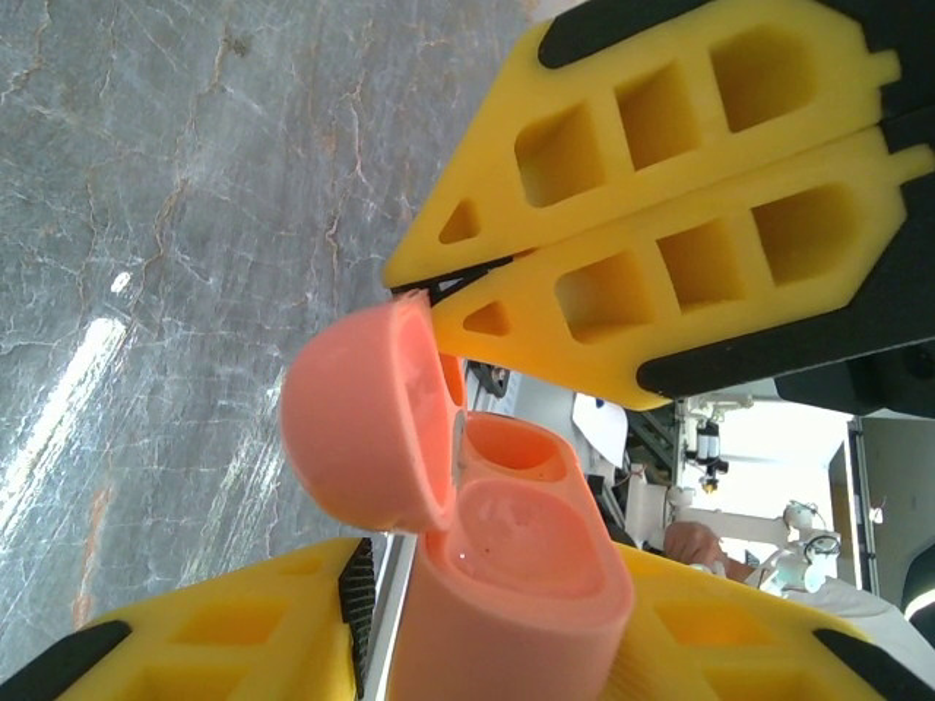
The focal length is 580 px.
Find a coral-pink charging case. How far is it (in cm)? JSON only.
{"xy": [371, 405], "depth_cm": 4.7}
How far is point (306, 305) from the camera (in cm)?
27.4
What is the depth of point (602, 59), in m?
0.068
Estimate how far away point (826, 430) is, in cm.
353.5
